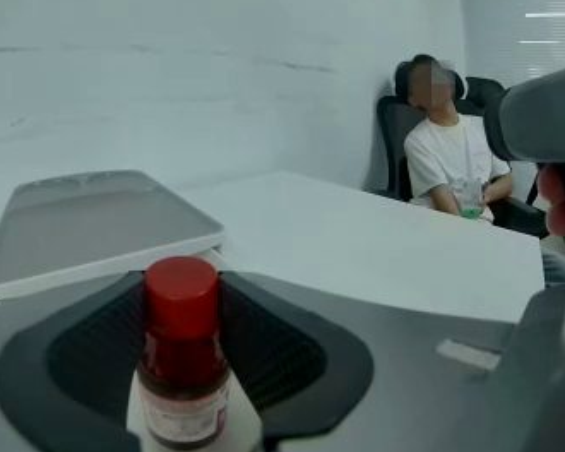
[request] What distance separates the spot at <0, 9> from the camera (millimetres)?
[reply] approximately 142 mm
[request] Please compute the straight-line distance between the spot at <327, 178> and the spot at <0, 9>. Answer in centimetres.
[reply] approximately 105.9 cm
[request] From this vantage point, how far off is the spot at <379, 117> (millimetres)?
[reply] approximately 1212 mm
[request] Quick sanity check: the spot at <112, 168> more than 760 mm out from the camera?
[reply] nope
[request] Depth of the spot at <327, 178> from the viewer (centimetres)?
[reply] approximately 100.5 cm
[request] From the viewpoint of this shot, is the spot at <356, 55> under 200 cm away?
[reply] yep
